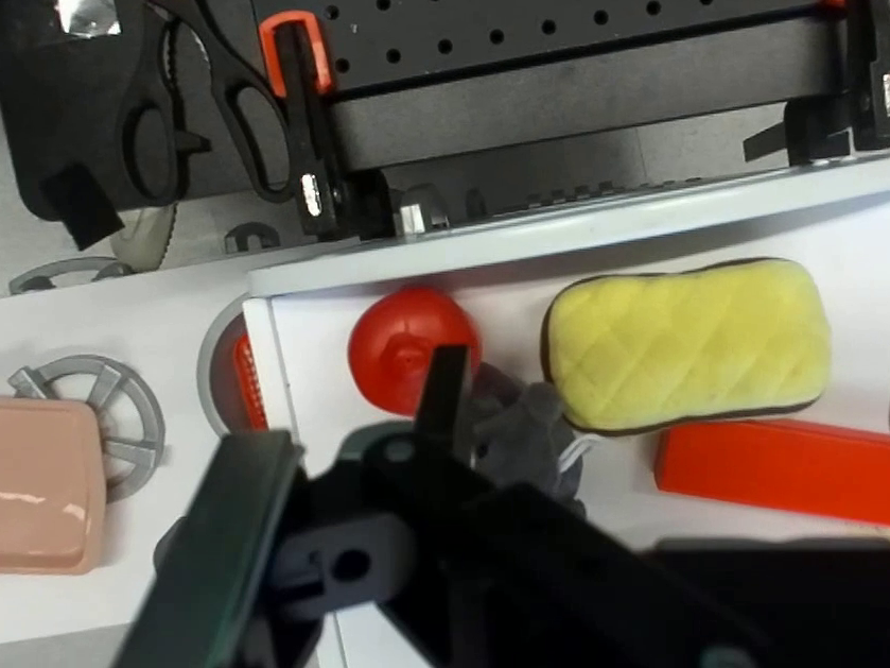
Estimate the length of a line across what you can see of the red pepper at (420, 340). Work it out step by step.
True size ≈ 3.9 cm
Edge pixels: (355, 383), (464, 312)
Apparent size = √((464 − 355)² + (383 − 312)²) = 130 px
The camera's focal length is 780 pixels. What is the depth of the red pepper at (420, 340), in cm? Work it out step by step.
Depth = focal length × true size / apparent size = 780 × 3.9 / 130 = 23.4 cm
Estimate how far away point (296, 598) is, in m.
0.109
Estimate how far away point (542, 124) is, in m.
0.396
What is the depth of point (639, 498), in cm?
28.0
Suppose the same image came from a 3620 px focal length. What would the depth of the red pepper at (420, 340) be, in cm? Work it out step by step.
Depth = focal length × true size / apparent size = 3620 × 3.9 / 130 = 108.6 cm
